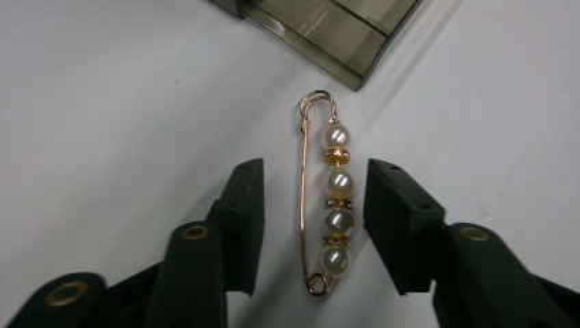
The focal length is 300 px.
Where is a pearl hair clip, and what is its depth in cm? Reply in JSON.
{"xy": [333, 257], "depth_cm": 10.5}
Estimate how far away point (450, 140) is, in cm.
12.6
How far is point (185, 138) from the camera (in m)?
0.123
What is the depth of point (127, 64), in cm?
13.1
